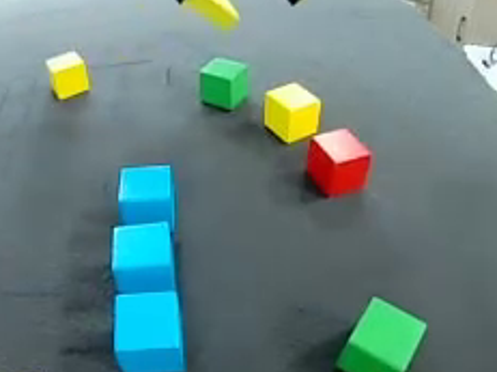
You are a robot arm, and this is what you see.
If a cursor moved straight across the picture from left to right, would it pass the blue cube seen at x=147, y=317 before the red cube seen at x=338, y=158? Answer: Yes
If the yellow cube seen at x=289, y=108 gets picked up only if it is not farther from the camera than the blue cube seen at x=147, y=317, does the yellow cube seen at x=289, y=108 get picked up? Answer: No
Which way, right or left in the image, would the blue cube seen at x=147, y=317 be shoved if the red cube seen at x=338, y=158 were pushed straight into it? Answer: Left
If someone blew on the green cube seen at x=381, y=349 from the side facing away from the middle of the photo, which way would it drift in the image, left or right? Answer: Left
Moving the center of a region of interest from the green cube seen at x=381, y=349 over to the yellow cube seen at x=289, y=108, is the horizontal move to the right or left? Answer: Left
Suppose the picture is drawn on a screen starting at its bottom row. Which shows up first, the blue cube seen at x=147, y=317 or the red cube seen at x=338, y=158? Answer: The blue cube
